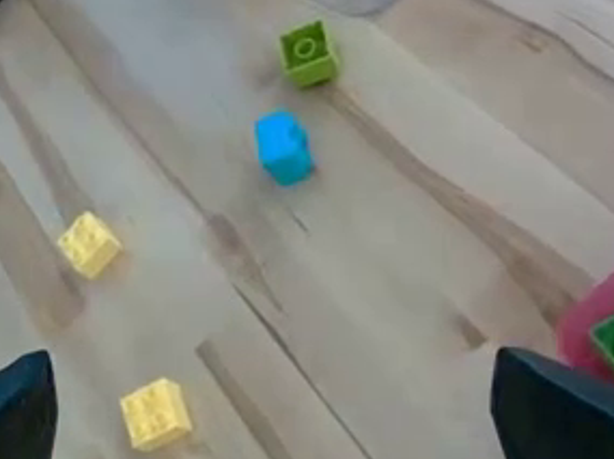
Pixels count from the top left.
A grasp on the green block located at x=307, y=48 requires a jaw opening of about three centimetres.
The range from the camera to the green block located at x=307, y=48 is forty-four centimetres.
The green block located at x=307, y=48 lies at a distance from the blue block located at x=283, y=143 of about eight centimetres.
